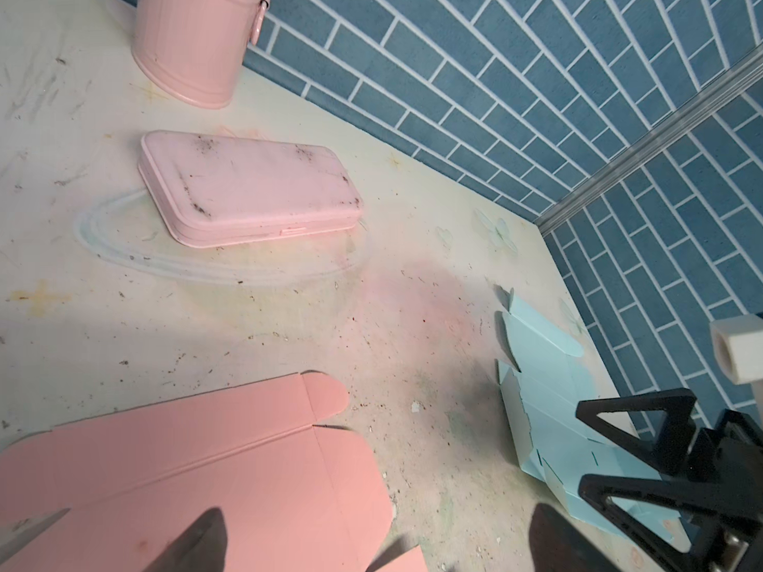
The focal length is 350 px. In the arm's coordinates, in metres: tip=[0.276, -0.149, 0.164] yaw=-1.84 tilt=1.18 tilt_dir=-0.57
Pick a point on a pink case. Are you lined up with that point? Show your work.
Pink case: at (234, 190)
Spot straight below the gripper: (206, 558)
Offset right in the image ≈ -0.048 m (measured parallel to the ground, though from here the point appears right of the landing spot)
Offset up in the image ≈ 0.240 m
Image right, in the arm's axes = (cos(yaw), sin(yaw)) = (cos(-1.84), sin(-1.84)) = (-0.266, -0.964)
Image up, in the arm's axes = (-sin(yaw), cos(yaw)) = (0.964, -0.266)
Move = offset right × image right + offset up × image up = -0.048 × (-0.266, -0.964) + 0.240 × (0.964, -0.266) = (0.244, -0.018) m
New position = tip + move = (0.276, -0.149) + (0.244, -0.018) = (0.520, -0.167) m
Distance to move = √(0.244² + (-0.018)²) = 0.245 m
Lined up (within 0.02 m)? 0.245 ≥ 0.02, so no
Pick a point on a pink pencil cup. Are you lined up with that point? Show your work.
Pink pencil cup: at (199, 19)
Spot straight below the gripper: (206, 558)
Offset right in the image ≈ -0.116 m
Offset up in the image ≈ 0.353 m
Image right, in the arm's axes = (cos(yaw), sin(yaw)) = (cos(-1.84), sin(-1.84)) = (-0.266, -0.964)
Image up, in the arm's axes = (-sin(yaw), cos(yaw)) = (0.964, -0.266)
Move = offset right × image right + offset up × image up = -0.116 × (-0.266, -0.964) + 0.353 × (0.964, -0.266) = (0.371, 0.018) m
New position = tip + move = (0.276, -0.149) + (0.371, 0.018) = (0.647, -0.131) m
Distance to move = √(0.371² + 0.018²) = 0.371 m
Lined up (within 0.02 m)? 0.371 ≥ 0.02, so no
